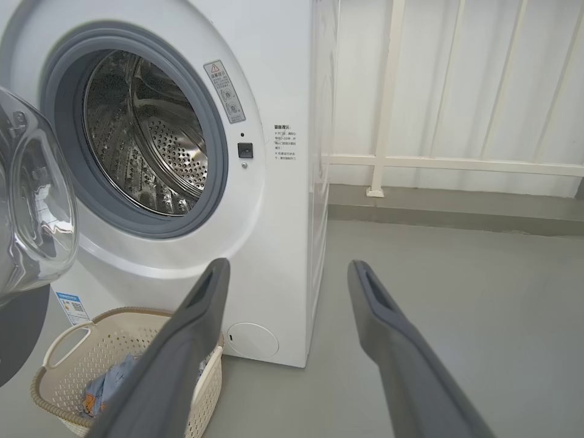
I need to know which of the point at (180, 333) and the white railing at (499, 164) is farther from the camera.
the white railing at (499, 164)
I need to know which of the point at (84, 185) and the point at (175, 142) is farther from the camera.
the point at (175, 142)
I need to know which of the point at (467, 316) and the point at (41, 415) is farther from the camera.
the point at (467, 316)
